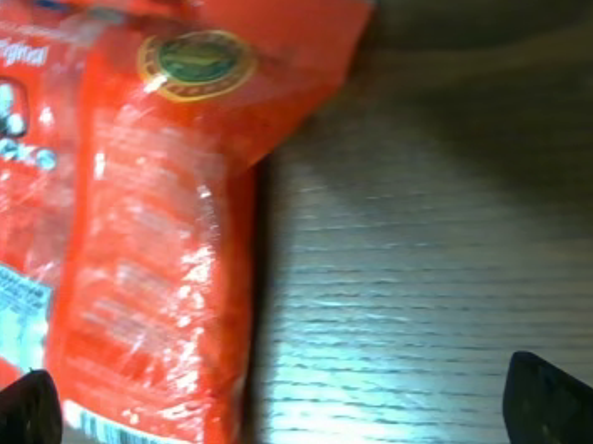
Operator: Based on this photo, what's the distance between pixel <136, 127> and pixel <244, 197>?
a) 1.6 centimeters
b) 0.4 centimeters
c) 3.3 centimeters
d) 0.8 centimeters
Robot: c
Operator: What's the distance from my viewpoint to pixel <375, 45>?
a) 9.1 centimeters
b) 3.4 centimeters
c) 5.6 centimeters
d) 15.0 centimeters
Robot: d
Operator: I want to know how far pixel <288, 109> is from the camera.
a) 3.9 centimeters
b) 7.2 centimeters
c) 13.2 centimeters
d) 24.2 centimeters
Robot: c
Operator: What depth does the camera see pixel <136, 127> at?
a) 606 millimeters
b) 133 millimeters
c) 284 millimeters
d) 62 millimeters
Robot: b
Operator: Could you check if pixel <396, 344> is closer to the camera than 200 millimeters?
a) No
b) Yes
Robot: b
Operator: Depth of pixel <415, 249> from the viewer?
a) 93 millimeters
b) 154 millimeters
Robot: b
